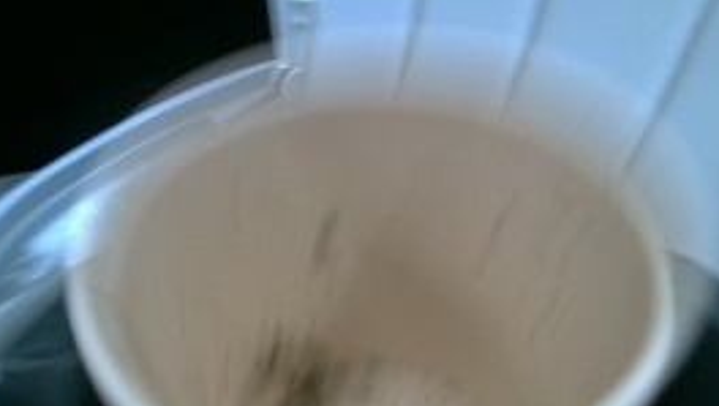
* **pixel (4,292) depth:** 14.0 cm.
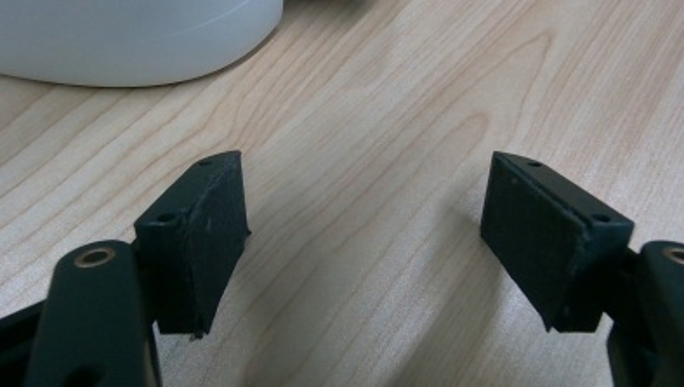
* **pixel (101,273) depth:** 6.2 cm.
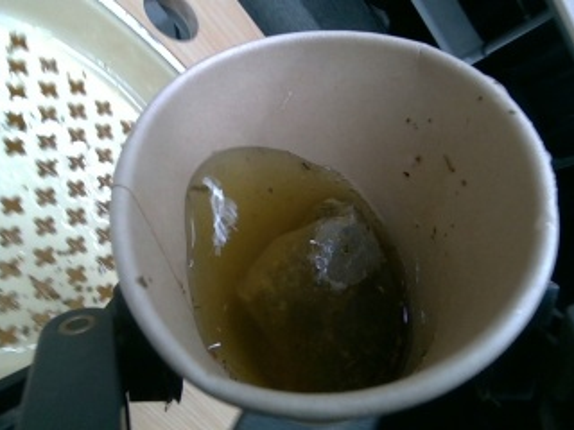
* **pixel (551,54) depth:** 143.7 cm.
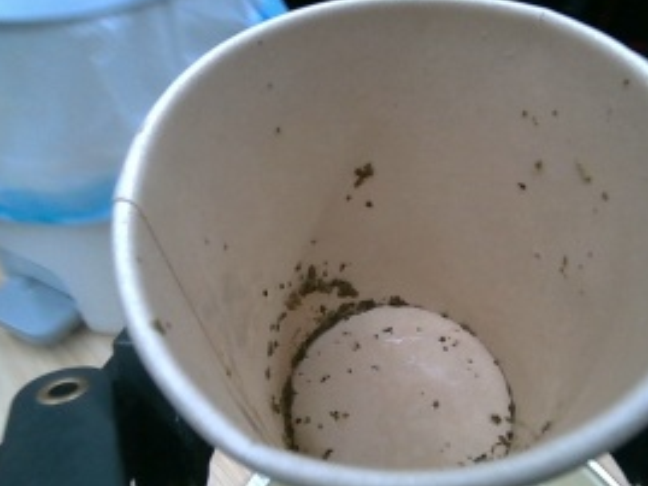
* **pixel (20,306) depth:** 38.5 cm.
